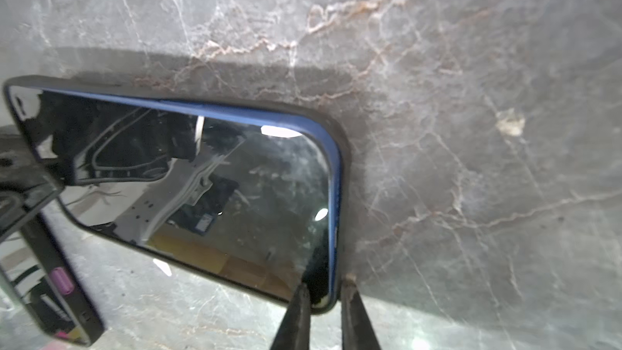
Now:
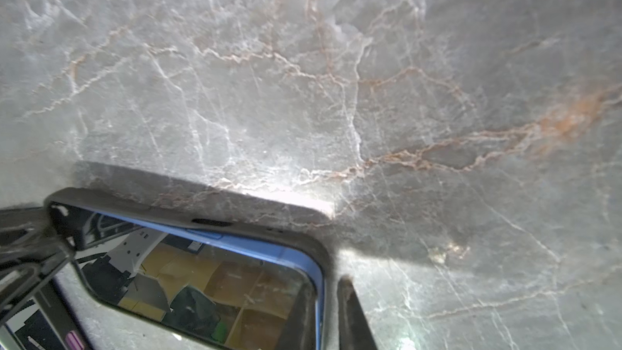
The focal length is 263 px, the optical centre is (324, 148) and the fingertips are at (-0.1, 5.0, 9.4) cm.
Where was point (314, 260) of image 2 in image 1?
[328, 133]
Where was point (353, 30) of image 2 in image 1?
out of view
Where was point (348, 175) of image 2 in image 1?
[379, 4]
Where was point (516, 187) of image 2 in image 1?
out of view
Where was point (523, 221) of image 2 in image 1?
out of view
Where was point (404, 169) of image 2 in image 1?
out of view
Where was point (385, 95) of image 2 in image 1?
out of view
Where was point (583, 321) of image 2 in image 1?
out of view
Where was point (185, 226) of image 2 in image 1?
[158, 97]
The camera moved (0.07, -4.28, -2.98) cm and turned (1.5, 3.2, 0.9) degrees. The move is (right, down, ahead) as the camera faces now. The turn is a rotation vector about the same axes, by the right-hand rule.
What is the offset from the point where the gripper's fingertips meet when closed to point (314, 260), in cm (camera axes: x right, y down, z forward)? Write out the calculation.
Same point in image 1: (328, 133)
Lens distortion: small
With the camera's turn undone = (328, 133) rotated by (-1.5, -3.2, -0.9) degrees = (313, 140)
Disparity in y = 140 - 260 = -120 px
Pixels from centre = 140 - 148 = -8 px
Depth = (focal length · move down - pixels from centre · move ahead) / disparity = (263 · (-4.28) - (-8) · (-2.98)) / (-120) = (-1125.64 - 23.84) / (-120) = -1149.48 / (-120) = 9.6 cm
Right of the camera ≈ -0.4 cm
Down from the camera ≈ 3.8 cm
From the fingertips = (right, down, depth) - fingertips = (-0.4, 3.8, 9.6) - (-0.1, 5.0, 9.4) = (-0.3, -1.2, 0.2) cm
Would closing now pinch that exact spot? maybe
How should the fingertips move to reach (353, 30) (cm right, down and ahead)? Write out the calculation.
Same point in image 1: out of view, so can't triangulate
Estimated depth ≈ 8.4 cm
Right of the camera ≈ 0.9 cm
Down from the camera ≈ -3.6 cm
From the fingertips = (right, down, depth) - fingertips = (0.9, -3.6, 8.4) - (-0.1, 5.0, 9.4) = (1.0, -8.6, -1.0) cm
Would closing now pinch that exact spot? no
